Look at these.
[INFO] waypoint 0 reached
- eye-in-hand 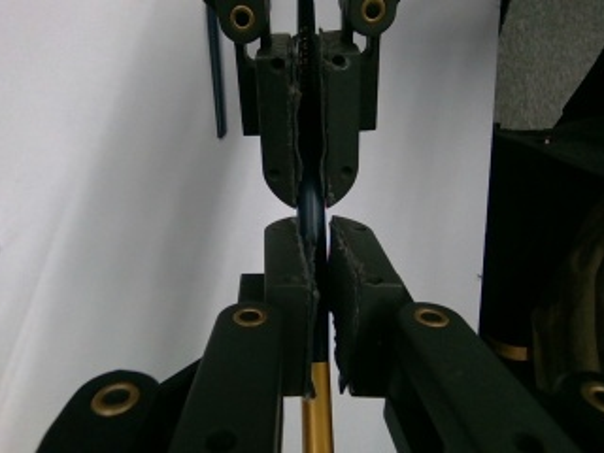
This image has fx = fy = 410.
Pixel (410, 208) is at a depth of 25.4 centimetres.
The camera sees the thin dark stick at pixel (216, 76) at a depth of 27.3 centimetres.
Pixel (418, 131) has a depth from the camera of 26.9 centimetres.
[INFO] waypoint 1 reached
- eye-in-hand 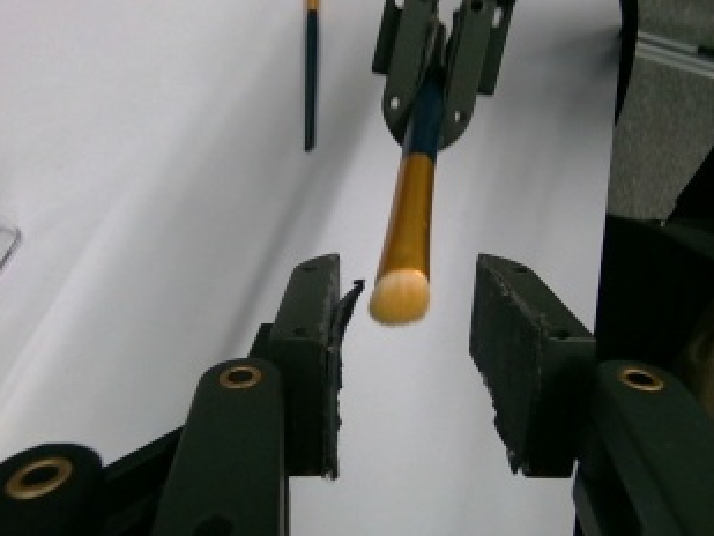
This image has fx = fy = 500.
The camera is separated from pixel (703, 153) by 111.2 centimetres.
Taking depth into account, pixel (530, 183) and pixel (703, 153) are 109.4 centimetres apart.
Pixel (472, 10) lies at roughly 12.8 centimetres from the camera.
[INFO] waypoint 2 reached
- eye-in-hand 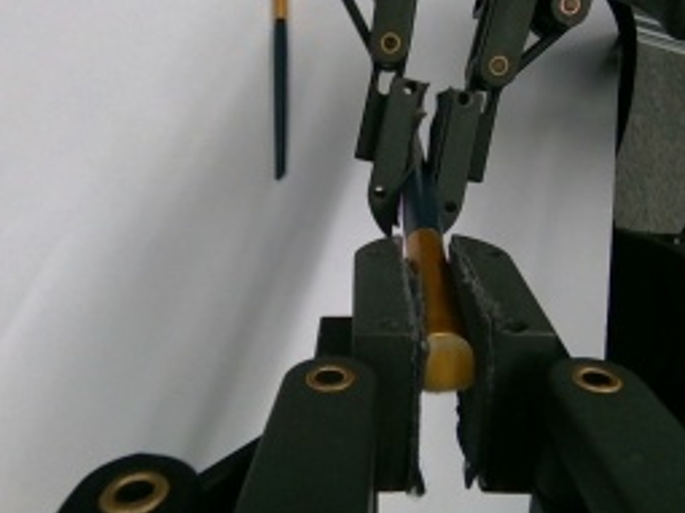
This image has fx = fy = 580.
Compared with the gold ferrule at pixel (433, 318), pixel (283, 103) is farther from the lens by 22.4 centimetres.
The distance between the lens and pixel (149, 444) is 23.8 centimetres.
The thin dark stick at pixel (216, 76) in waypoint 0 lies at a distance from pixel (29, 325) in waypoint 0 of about 19.5 centimetres.
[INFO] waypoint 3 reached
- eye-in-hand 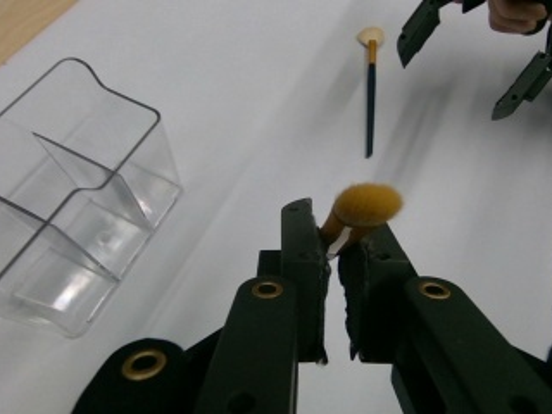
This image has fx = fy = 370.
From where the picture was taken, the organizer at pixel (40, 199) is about 23.7 centimetres away.
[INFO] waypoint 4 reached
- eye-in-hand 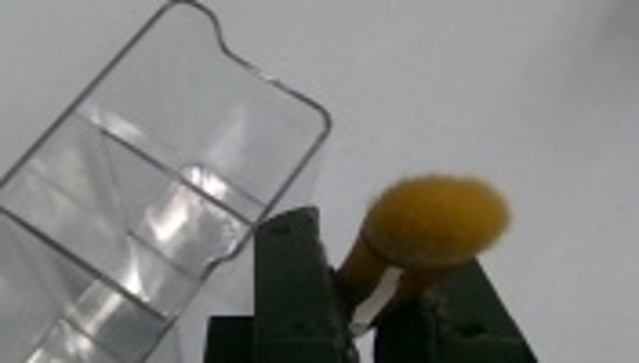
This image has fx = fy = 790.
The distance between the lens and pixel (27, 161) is 21.0 centimetres.
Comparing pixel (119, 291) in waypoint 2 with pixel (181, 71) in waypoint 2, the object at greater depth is pixel (181, 71) in waypoint 2.
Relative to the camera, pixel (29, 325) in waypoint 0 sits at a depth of 23.0 centimetres.
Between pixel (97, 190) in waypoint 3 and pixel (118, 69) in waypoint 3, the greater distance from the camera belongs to pixel (118, 69) in waypoint 3.
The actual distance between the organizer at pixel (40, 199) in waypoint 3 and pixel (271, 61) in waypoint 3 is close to 23.2 centimetres.
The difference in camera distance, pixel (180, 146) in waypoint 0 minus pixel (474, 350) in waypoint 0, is 19.9 centimetres.
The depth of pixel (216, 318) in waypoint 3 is 25.0 centimetres.
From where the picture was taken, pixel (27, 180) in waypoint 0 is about 25.4 centimetres away.
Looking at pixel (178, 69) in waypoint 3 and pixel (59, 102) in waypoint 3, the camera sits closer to pixel (59, 102) in waypoint 3.
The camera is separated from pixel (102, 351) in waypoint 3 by 23.8 centimetres.
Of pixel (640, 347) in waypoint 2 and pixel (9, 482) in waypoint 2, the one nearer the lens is pixel (9, 482) in waypoint 2.
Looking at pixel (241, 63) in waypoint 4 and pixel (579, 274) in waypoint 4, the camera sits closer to pixel (241, 63) in waypoint 4.
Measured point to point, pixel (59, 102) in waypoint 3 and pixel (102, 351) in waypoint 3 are 15.2 centimetres apart.
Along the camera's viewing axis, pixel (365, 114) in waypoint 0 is 11.1 centimetres out.
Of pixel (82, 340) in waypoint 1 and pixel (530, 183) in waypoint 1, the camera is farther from pixel (530, 183) in waypoint 1.
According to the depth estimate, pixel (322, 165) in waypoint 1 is 28.3 centimetres from the camera.
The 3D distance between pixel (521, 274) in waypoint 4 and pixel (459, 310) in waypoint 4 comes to 24.8 centimetres.
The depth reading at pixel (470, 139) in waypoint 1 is 29.6 centimetres.
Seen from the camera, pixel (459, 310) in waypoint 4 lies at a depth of 8.5 centimetres.
